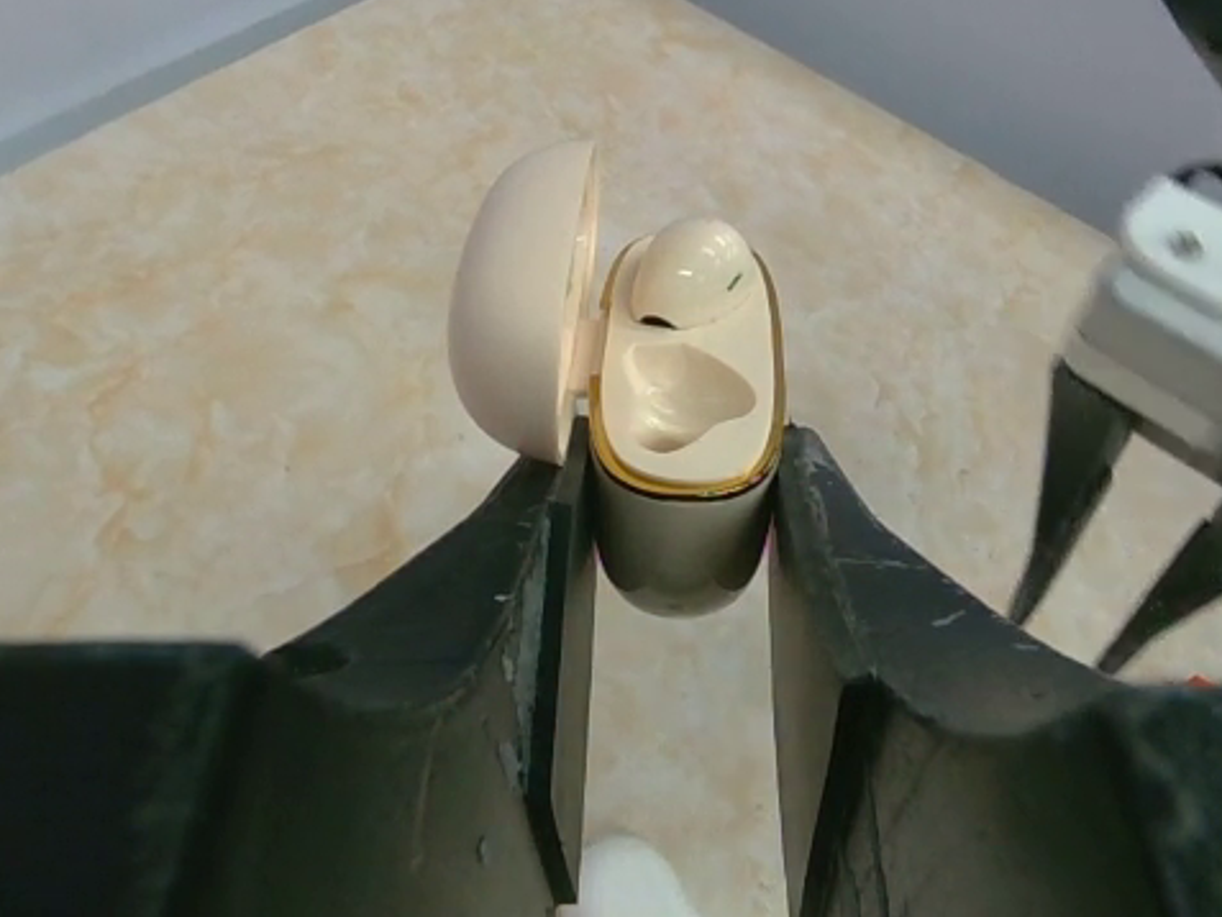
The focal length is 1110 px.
How wide do my fingers need to spread to hold the white earbud in millimeters?
16
